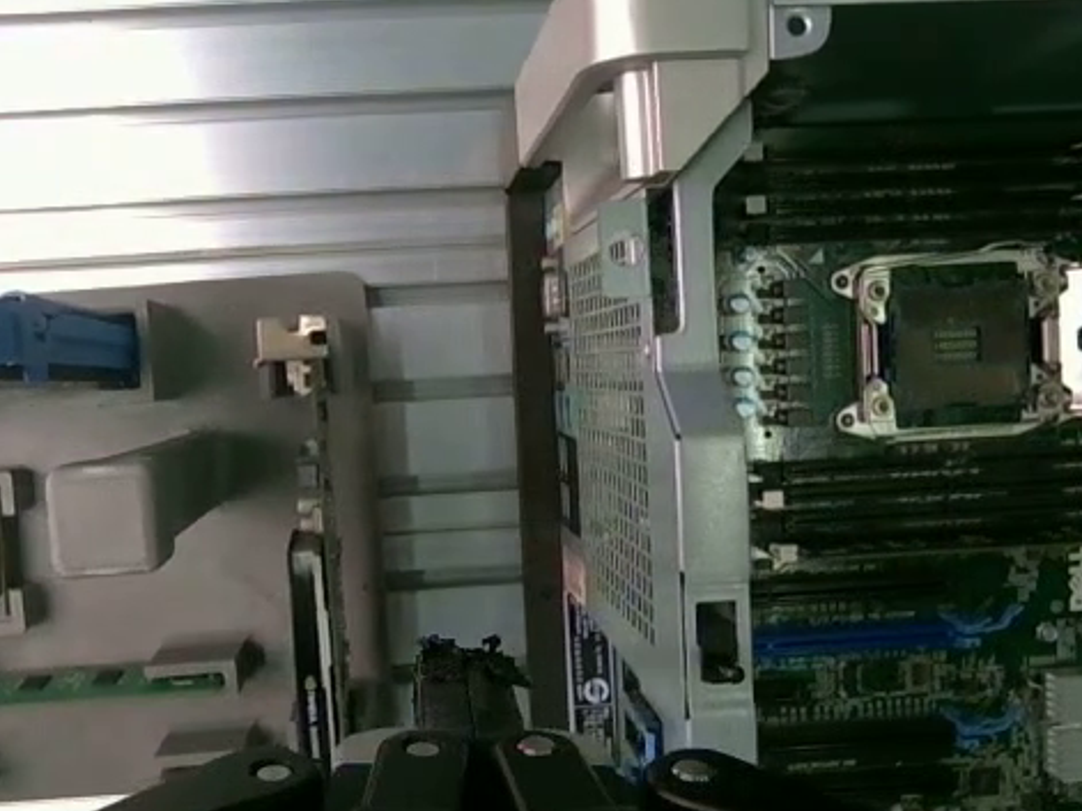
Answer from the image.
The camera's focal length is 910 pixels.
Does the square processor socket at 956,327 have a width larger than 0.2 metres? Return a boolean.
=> False
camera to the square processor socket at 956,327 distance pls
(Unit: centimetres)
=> 36.4 centimetres
